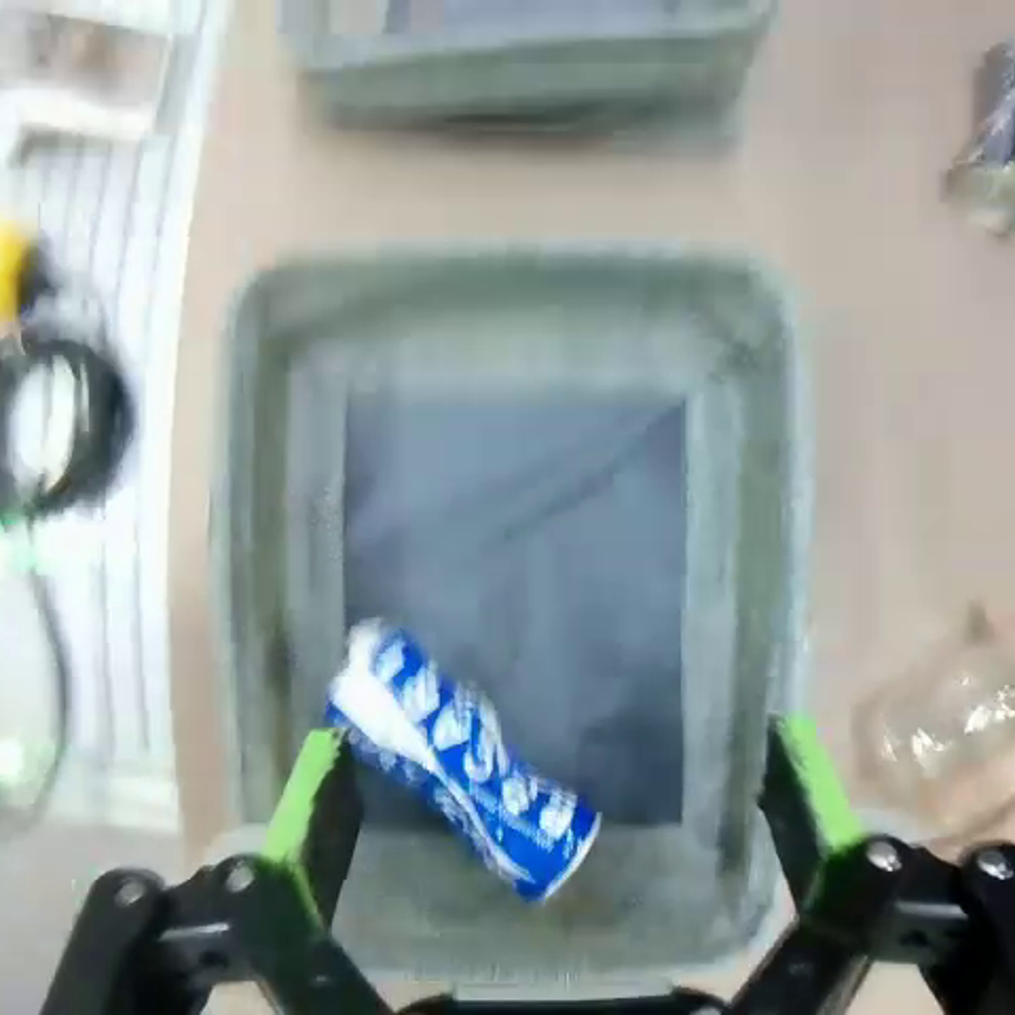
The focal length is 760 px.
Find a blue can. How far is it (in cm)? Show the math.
Position in the image: (421, 728)
Edges: (347, 663), (581, 864)
Size in pixels = √((581 − 347)² + (864 − 663)²) = 308 px
Real size ≈ 13.0 cm
Depth = focal length × real size ÷ size in pixels = 760 × 13.0 ÷ 308 = 32.1 cm
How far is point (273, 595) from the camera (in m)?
0.333
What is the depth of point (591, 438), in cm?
35.1
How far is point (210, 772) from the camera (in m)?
0.350
